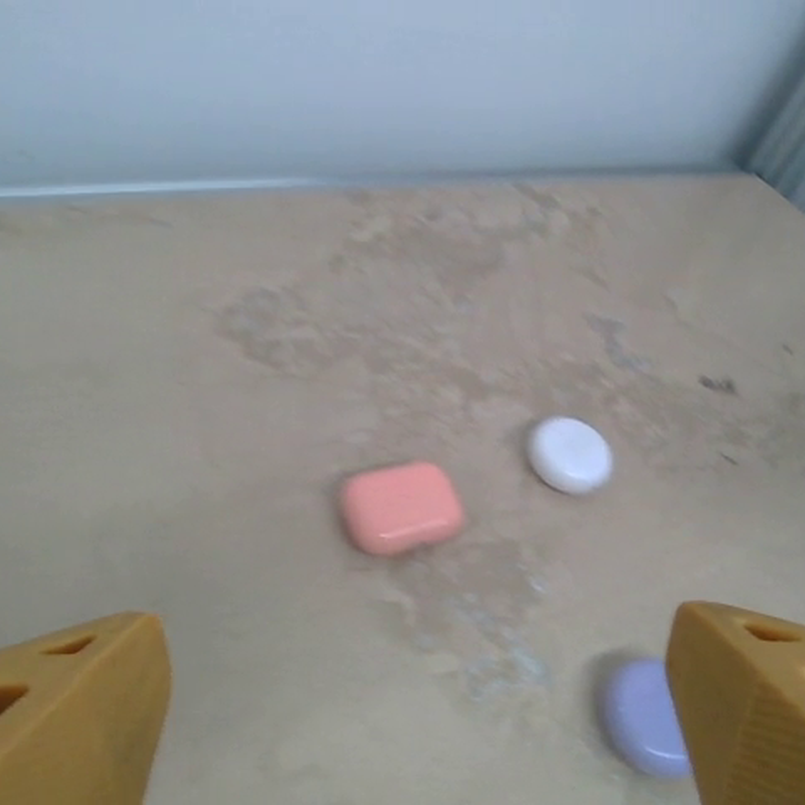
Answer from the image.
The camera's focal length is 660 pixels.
width of the white case at (x=569, y=455) (cm)	5.1
estimated depth of the white case at (x=569, y=455) (cm)	37.8
the pink case at (x=401, y=507)/the purple case at (x=646, y=716) closer to camera	purple case
